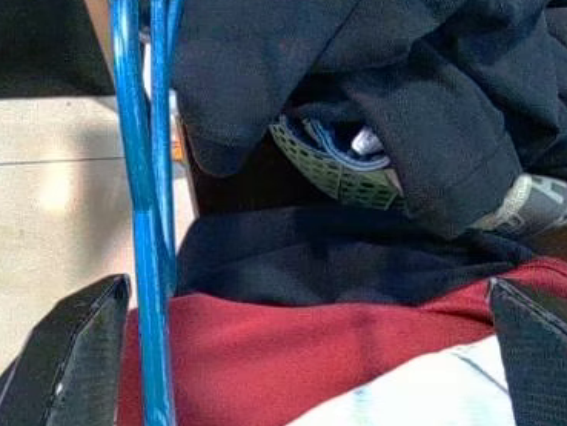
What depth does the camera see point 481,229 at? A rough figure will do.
0.31m
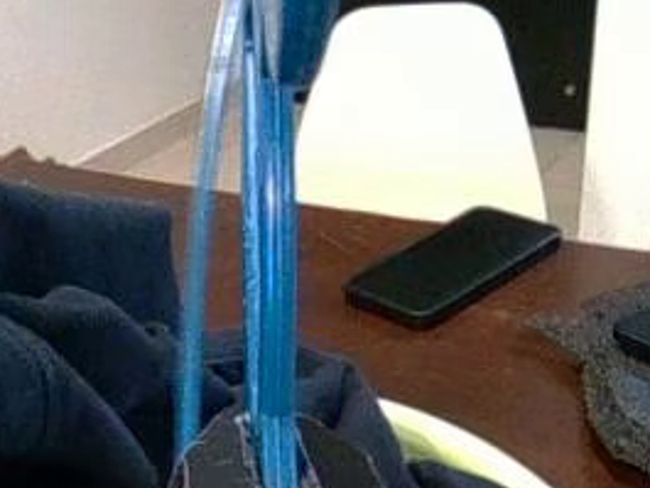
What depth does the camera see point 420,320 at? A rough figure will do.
0.64m
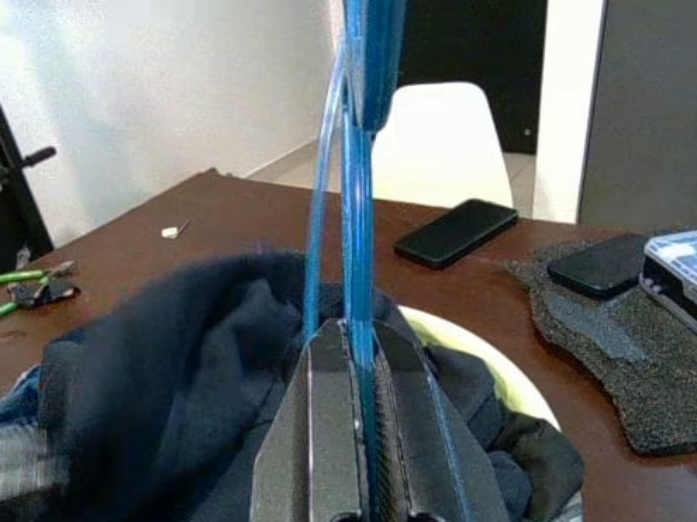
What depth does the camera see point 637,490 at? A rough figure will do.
0.36m
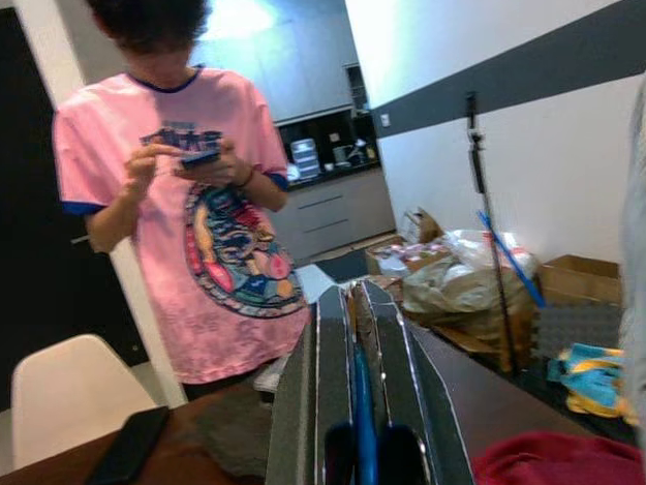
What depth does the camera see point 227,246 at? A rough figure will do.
0.86m
